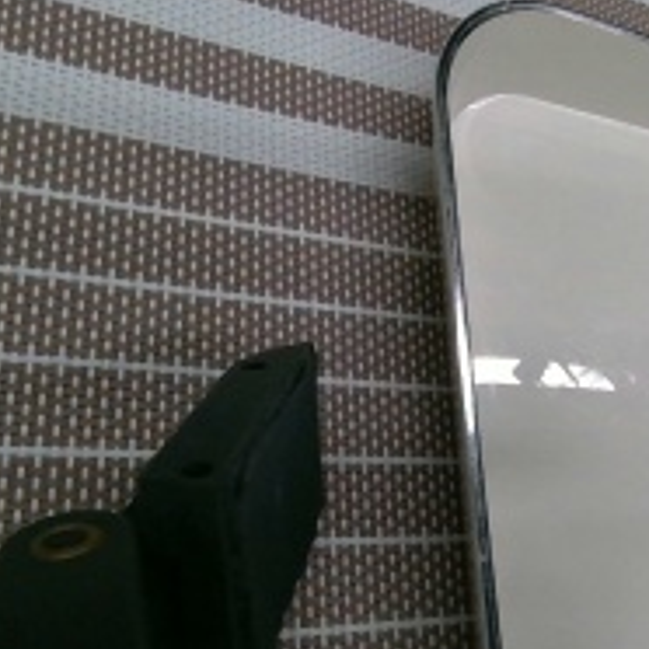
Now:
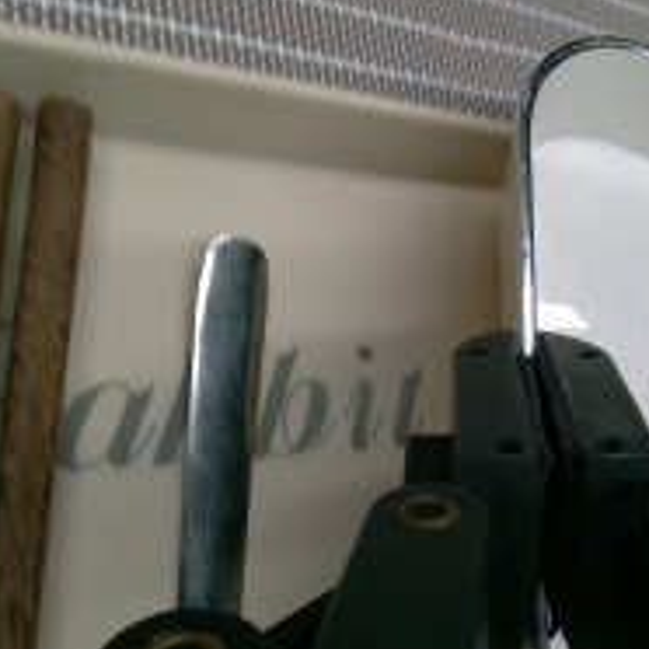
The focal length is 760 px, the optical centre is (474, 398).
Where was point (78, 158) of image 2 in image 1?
out of view
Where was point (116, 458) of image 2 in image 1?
out of view
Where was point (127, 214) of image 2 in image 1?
out of view
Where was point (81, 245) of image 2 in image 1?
out of view
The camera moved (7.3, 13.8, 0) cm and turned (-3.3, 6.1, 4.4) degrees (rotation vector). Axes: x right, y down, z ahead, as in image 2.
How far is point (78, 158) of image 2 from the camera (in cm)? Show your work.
Match in image 1: out of view, so can't triangulate
Estimated depth: about 10.4 cm
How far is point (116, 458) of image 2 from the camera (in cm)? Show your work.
Match in image 1: out of view, so can't triangulate
Estimated depth: about 10.0 cm
